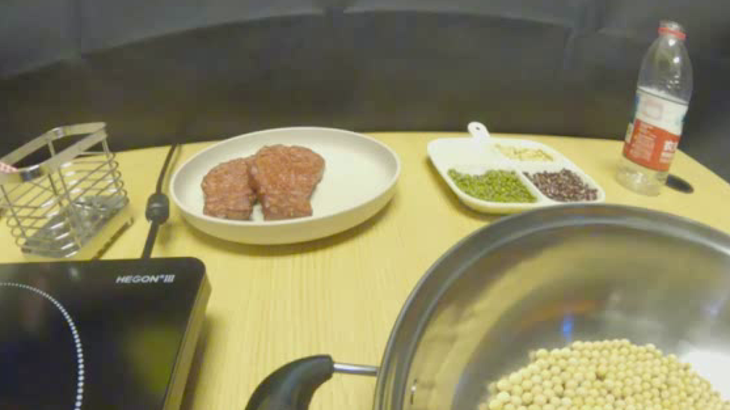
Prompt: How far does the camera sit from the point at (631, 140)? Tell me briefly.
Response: 17.0 in.

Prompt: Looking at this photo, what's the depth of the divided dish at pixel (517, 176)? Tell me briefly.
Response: Looks like 16.5 in.

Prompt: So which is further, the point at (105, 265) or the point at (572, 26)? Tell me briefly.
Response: Looks like the point at (572, 26).

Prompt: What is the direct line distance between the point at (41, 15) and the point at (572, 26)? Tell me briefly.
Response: Roughly 28.8 in in a straight line.

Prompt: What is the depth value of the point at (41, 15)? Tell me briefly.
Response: It's 15.3 in away.

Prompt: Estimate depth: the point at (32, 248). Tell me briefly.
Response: 11.2 in or so.

